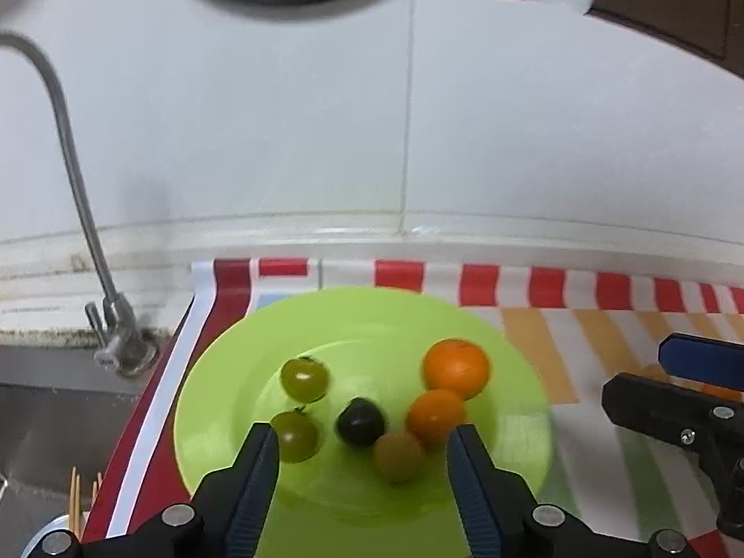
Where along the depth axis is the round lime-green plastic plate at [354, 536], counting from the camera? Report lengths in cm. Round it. Approx. 18 centimetres
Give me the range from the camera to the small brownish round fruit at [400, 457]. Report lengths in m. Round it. Approx. 0.21 metres
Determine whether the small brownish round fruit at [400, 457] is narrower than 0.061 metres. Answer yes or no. Yes
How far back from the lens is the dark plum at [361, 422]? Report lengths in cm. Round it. Approx. 22 centimetres
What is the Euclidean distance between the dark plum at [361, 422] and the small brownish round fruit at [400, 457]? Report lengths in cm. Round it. Approx. 3 centimetres
